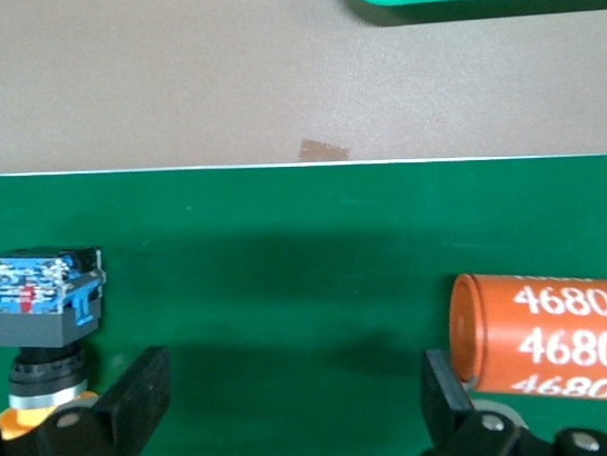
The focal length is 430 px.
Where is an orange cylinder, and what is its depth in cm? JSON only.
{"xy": [569, 338], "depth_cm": 15.1}
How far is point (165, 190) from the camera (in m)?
0.19
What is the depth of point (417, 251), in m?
0.19
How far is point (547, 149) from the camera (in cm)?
25.0
